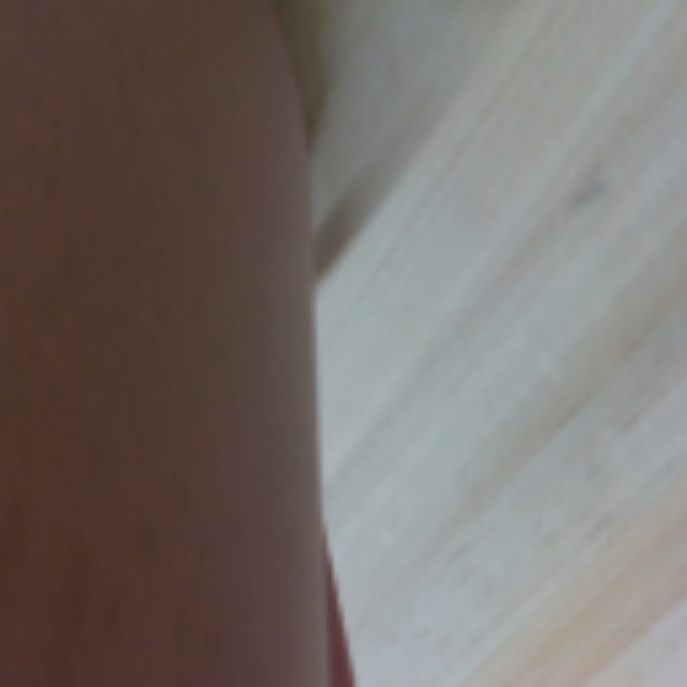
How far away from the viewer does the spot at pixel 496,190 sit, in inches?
4.6 inches
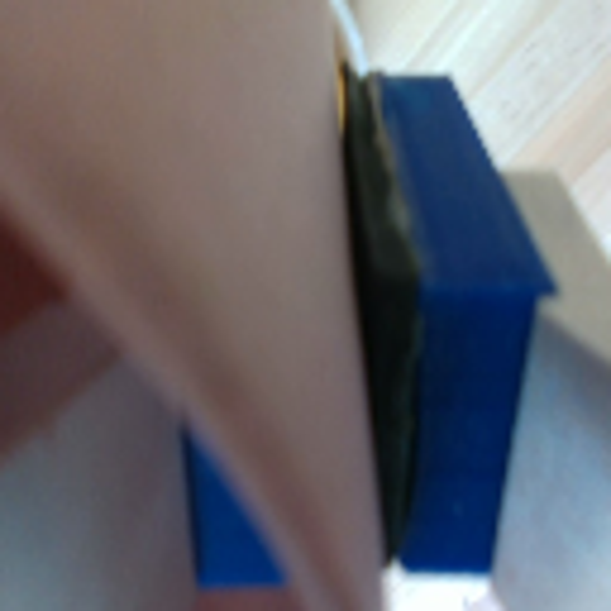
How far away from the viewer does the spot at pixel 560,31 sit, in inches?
11.8 inches
